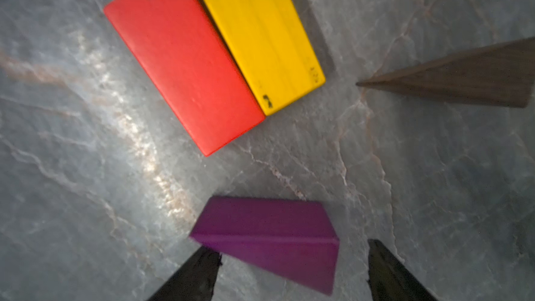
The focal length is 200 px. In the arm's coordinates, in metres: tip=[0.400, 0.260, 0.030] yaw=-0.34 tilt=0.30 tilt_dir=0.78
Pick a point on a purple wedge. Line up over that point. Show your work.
Purple wedge: pixel (275, 238)
Spot straight below the gripper: (286, 231)
Gap right in the image ≈ -0.007 m
Gap up in the image ≈ 0.017 m (as if seen from straight overhead; perspective puts the point's pixel below the landing spot)
Image right, in the arm's axes = (cos(yaw), sin(yaw)) = (cos(-0.34), sin(-0.34)) = (0.943, -0.333)
Image up, in the arm's axes = (-sin(yaw), cos(yaw)) = (0.333, 0.943)
Move = gap right × image right + gap up × image up = -0.007 × (0.943, -0.333) + 0.017 × (0.333, 0.943) = (-0.001, 0.018) m
New position = tip + move = (0.400, 0.260) + (-0.001, 0.018) = (0.399, 0.278) m
Distance to move = √((-0.001)² + 0.018²) = 0.018 m
Lined up before the move (within 0.02 m)? 0.018 < 0.02, so yes
